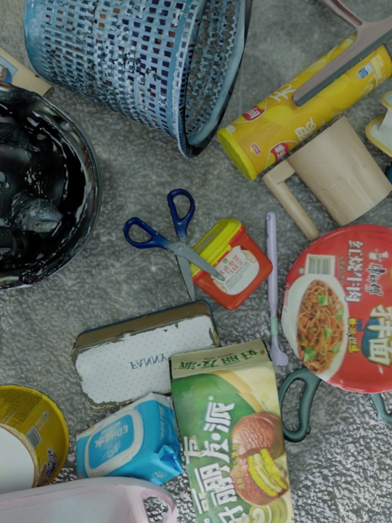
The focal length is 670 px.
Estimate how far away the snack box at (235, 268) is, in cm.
78.3
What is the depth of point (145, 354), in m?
0.756
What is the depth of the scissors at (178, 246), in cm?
76.1
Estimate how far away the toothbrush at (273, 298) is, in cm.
81.6
